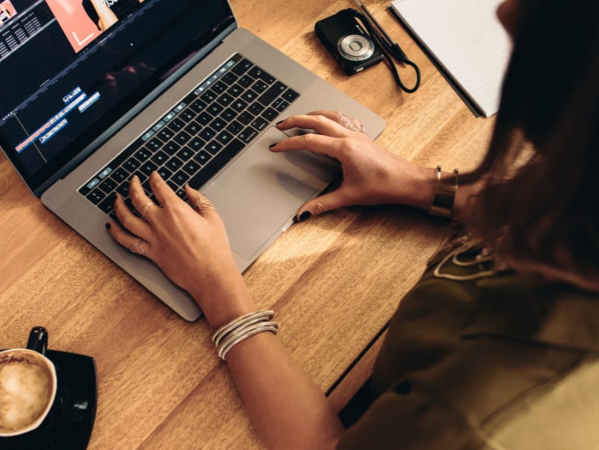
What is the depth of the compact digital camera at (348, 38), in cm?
89.0
